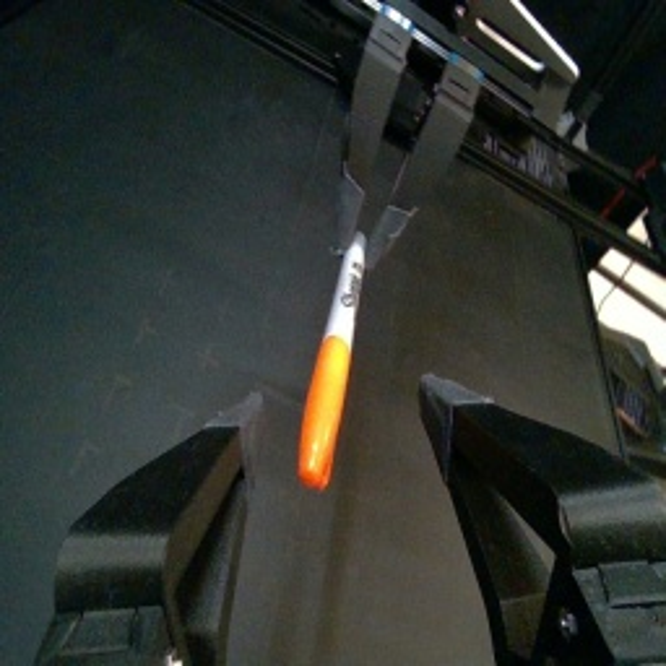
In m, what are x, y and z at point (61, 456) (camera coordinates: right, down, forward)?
(-0.183, 0.060, 0.272)

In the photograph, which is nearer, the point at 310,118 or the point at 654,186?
the point at 310,118

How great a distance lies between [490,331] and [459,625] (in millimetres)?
247

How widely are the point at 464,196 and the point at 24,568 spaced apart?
0.56 metres

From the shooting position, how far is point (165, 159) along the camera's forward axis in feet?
1.38

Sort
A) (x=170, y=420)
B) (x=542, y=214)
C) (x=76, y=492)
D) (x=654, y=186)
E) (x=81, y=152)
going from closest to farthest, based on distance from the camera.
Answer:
(x=76, y=492)
(x=170, y=420)
(x=81, y=152)
(x=542, y=214)
(x=654, y=186)

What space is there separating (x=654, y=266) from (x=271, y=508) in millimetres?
714

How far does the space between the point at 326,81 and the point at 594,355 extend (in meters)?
0.46

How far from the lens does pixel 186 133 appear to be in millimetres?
448

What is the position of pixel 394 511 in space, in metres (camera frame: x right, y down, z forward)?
(0.051, 0.106, 0.332)

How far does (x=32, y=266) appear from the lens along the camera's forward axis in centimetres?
32.4

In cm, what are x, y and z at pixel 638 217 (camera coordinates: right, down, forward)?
(60.7, -17.9, 79.7)

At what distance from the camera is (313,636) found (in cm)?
27.4

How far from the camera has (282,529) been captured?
298 millimetres

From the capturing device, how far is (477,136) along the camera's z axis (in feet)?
2.22

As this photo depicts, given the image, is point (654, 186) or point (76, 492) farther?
point (654, 186)

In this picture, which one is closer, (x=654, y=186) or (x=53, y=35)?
(x=53, y=35)

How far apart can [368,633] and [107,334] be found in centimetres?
26.0

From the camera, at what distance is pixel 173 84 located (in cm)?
48.0

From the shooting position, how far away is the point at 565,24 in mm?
658

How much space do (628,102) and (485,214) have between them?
381 millimetres

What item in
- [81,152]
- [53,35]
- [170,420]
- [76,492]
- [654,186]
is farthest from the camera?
[654,186]

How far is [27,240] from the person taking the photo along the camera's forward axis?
333 millimetres
